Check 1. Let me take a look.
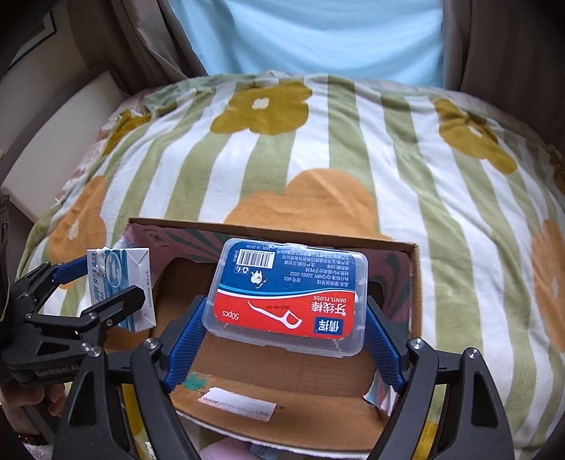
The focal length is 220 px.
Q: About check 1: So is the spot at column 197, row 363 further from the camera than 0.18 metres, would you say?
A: yes
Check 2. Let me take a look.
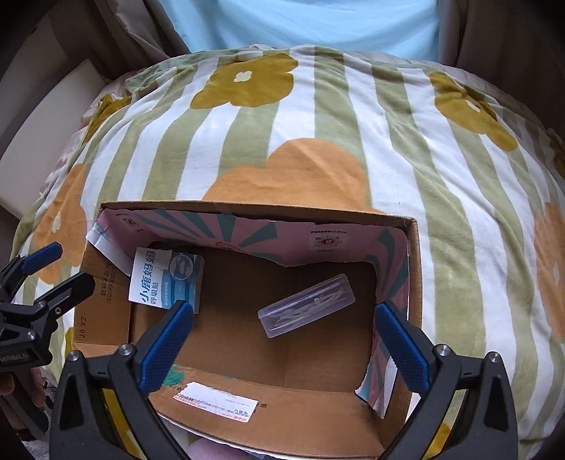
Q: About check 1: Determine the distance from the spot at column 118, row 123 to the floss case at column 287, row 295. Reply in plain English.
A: Roughly 0.811 metres.
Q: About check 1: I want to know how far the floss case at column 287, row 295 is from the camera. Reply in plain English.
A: Looks like 0.096 metres.
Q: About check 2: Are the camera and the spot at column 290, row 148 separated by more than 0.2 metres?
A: yes
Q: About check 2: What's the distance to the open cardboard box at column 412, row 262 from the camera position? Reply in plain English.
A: Somewhere near 0.122 metres.
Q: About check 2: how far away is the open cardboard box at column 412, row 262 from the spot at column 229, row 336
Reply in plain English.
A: The distance is about 0.193 metres.
